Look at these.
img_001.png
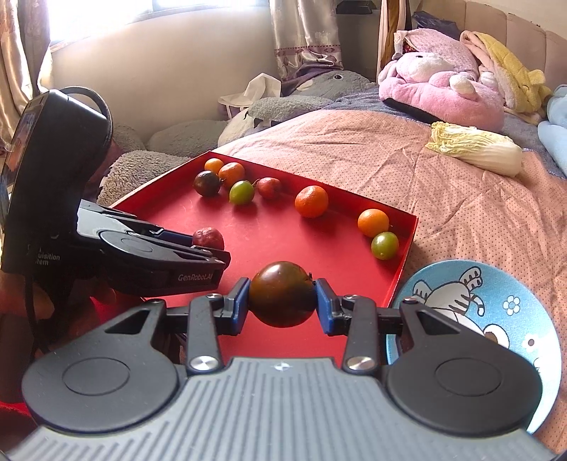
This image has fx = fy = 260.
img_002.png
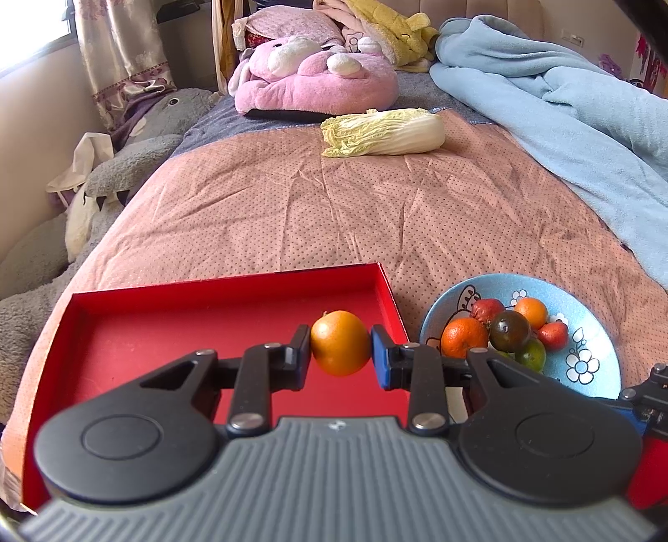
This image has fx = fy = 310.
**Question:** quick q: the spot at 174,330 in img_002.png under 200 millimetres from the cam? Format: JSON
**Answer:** {"answer": false}

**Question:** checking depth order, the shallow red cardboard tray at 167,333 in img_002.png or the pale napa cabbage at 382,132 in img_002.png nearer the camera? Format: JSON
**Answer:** {"answer": "shallow red cardboard tray"}

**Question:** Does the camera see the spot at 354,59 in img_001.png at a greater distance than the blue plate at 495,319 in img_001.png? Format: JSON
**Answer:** {"answer": true}

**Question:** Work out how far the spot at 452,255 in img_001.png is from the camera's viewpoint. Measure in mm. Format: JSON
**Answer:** {"answer_mm": 270}

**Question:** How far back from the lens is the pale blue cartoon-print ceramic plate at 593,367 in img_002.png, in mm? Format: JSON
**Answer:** {"answer_mm": 209}

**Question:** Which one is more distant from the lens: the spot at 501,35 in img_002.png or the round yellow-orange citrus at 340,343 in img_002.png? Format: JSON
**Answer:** {"answer": "spot at 501,35 in img_002.png"}

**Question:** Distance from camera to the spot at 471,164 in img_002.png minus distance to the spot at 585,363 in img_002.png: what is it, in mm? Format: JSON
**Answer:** {"answer_mm": 234}

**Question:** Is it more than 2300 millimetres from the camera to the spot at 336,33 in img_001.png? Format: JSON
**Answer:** {"answer": false}

